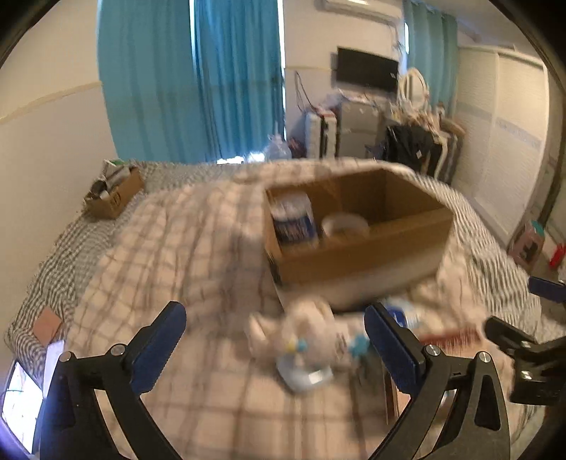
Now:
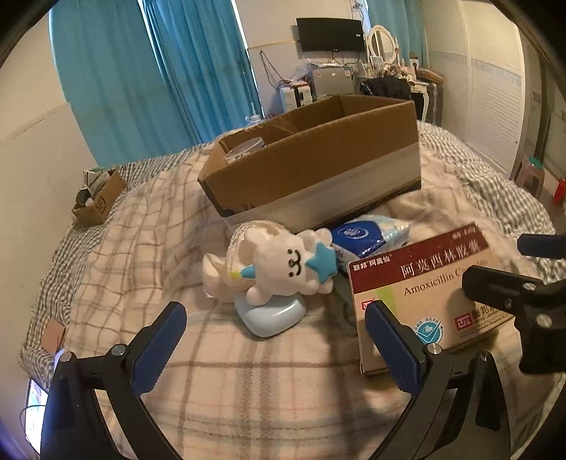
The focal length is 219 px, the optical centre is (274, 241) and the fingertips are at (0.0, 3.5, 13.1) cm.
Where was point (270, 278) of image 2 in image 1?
[318, 353]
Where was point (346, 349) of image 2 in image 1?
[364, 407]
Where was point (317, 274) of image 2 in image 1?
[353, 352]
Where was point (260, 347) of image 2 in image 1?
[297, 402]
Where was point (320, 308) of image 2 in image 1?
[345, 373]
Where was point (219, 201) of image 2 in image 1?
[282, 278]
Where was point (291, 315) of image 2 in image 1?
[324, 378]
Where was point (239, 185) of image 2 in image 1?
[304, 269]
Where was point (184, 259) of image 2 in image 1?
[213, 298]
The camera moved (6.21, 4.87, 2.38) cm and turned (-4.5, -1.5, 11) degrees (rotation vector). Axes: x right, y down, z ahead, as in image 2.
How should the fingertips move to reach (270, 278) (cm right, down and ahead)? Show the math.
Same point in image 1: (318, 353)
Lens distortion: too large to triangulate
Estimated depth ~ 14.9 cm
Right of the camera = (x - centre x) * depth / focal length = (270 - 274) * 14.9 / 219 = -0.3 cm
Down from the camera = (y - centre y) * depth / focal length = (278 - 241) * 14.9 / 219 = 2.5 cm
From the fingertips = (right, down, depth) - fingertips = (-0.3, 2.5, 14.9) - (0.0, 3.5, 13.1) = (-0.3, -1.0, 1.8) cm
If I closed now, would that point be between the fingertips? no
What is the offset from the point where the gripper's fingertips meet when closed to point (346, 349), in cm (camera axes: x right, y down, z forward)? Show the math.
Same point in image 1: (364, 407)
Lens distortion: too large to triangulate
Estimated depth ~ 12.3 cm
Right of the camera ~ 4.6 cm
Down from the camera ~ 7.0 cm
From the fingertips = (right, down, depth) - fingertips = (4.6, 7.0, 12.3) - (0.0, 3.5, 13.1) = (4.6, 3.5, -0.8) cm
If I closed now, would that point be between the fingertips? no
